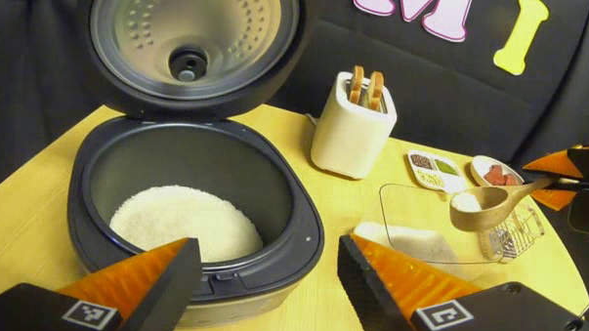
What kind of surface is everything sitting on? The things are on a light yellowish, wood-look tabletop.
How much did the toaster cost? The photo can't tell me its price.
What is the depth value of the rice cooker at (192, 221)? In this image, the depth of the rice cooker at (192, 221) is roughly 0.344 m.
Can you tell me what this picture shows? An open rice cooker with white grains inside sits on a table beside a white toaster holding bread, a wooden spoon and small dishes of food, with orange-and-black gripper fingers at the edges.
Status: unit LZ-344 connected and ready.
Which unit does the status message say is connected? LZ-344
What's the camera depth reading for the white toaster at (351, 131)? In camera coordinates, the white toaster at (351, 131) has a depth of 0.555 m.
